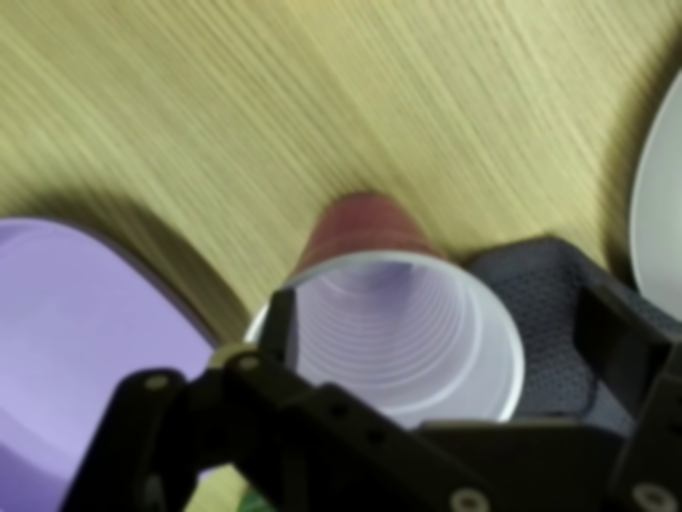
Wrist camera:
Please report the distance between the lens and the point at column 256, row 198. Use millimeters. 277 millimetres
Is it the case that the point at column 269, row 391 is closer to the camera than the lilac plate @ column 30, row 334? yes
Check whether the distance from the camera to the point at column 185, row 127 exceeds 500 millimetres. no
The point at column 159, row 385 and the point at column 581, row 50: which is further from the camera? the point at column 581, row 50
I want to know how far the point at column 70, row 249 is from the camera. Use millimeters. 281 millimetres
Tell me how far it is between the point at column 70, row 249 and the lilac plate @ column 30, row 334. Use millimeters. 64 millimetres
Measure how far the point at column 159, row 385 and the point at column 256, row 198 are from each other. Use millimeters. 180 millimetres
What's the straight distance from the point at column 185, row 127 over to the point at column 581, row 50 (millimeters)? 196 millimetres
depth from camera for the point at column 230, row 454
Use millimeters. 118 millimetres
